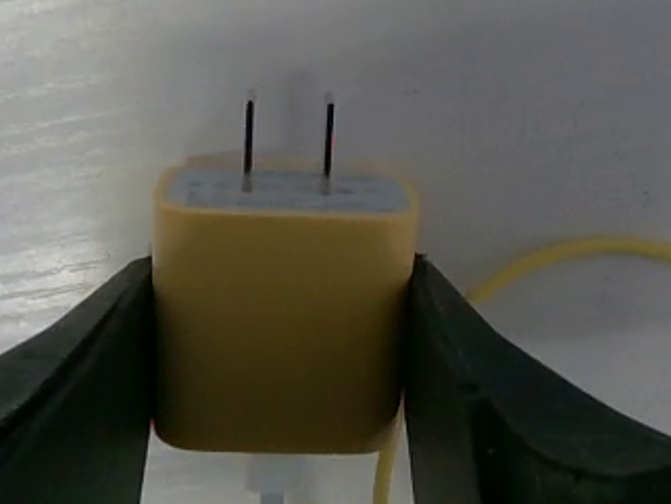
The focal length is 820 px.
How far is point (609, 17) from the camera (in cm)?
14.2
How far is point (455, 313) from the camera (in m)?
0.114
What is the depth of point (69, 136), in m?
0.143
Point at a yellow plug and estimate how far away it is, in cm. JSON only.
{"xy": [282, 267], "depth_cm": 12.6}
